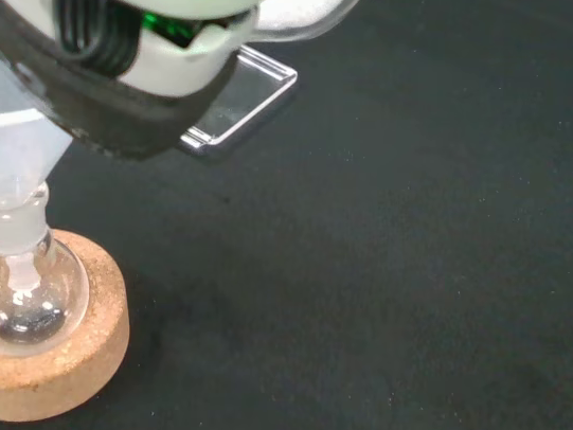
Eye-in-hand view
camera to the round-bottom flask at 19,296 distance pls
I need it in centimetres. 23.6 centimetres
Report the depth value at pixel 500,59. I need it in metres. 0.480 metres
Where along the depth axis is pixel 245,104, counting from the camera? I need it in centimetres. 39.6 centimetres
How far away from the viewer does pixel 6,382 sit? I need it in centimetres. 23.3 centimetres
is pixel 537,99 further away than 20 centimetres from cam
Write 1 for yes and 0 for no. 1
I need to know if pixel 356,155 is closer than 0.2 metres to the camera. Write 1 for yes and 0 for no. 0
